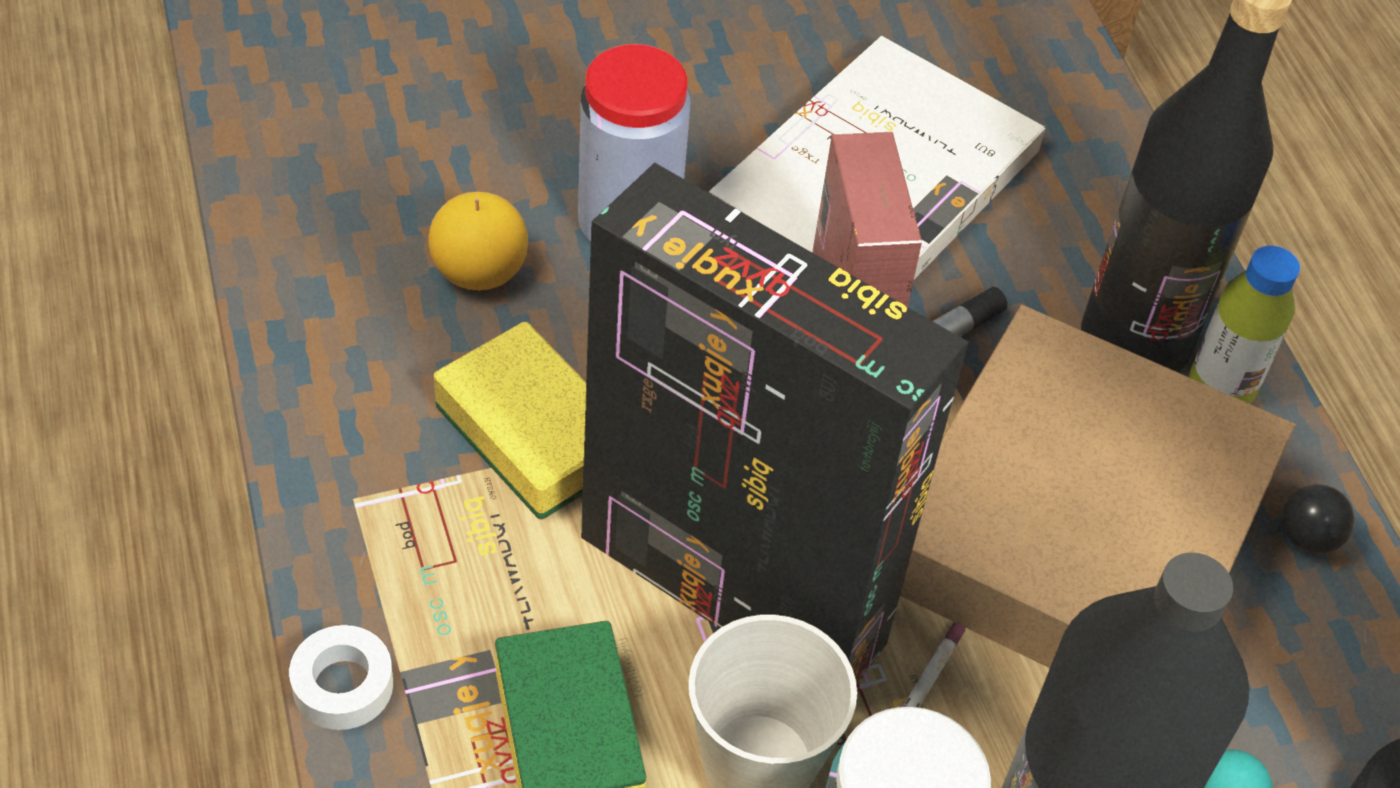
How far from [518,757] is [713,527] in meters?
0.164

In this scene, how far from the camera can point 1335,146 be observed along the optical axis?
2405mm

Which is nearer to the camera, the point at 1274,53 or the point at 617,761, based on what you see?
the point at 617,761

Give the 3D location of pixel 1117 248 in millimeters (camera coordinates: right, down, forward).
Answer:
(263, -92, 1265)

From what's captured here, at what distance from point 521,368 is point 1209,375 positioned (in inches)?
17.48

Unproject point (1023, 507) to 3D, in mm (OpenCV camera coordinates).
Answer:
(192, 67, 1192)

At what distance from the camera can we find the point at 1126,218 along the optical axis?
4.085 feet

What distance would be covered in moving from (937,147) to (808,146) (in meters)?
0.091

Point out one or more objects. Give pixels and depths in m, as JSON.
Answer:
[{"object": "battery", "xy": [974, 312], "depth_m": 1.329}, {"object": "box", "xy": [1080, 484], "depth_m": 1.205}]

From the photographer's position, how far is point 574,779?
108.1cm

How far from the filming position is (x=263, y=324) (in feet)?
4.286

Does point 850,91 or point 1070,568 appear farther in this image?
point 850,91

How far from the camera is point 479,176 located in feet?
4.591

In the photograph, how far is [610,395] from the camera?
1.091m

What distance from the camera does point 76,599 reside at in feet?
6.275

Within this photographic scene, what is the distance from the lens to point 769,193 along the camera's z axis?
1.374 metres

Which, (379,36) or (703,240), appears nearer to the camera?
(703,240)

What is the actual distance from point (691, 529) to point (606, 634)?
7.7cm
